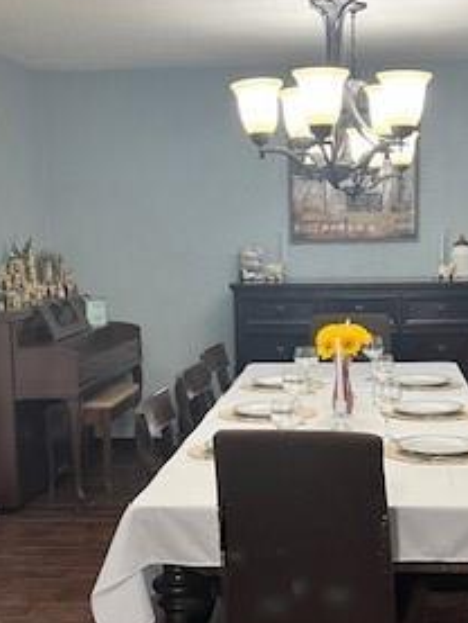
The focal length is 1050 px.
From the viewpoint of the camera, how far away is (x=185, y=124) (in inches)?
266

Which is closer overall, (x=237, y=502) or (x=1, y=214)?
(x=237, y=502)

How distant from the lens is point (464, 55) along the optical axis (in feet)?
20.5

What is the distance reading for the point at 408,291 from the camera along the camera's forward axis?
6233 mm

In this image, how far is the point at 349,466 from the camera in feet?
7.66

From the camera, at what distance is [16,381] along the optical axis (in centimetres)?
542

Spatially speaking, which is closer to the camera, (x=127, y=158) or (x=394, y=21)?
(x=394, y=21)

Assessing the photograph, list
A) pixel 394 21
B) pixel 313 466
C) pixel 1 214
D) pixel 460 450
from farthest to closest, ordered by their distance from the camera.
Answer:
pixel 1 214
pixel 394 21
pixel 460 450
pixel 313 466

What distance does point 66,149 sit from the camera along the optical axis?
691 cm

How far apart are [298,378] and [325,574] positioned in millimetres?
1873

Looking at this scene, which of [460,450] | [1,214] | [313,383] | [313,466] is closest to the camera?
[313,466]

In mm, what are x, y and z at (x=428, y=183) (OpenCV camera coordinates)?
(1214, -797, 6541)

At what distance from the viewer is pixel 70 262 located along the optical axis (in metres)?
6.95

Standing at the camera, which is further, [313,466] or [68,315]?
[68,315]

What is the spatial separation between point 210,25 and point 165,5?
542 mm

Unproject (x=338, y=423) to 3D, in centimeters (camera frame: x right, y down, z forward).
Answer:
(35, 38, 349)

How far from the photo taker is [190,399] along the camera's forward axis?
4071mm

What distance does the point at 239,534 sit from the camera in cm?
245

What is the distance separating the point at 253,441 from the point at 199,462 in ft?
2.55

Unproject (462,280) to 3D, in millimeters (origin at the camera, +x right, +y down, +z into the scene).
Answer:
(1381, -190, 6309)

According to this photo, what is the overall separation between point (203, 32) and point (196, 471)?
307 cm

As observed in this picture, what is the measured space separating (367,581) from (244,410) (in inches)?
52.5

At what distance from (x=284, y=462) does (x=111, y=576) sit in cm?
66
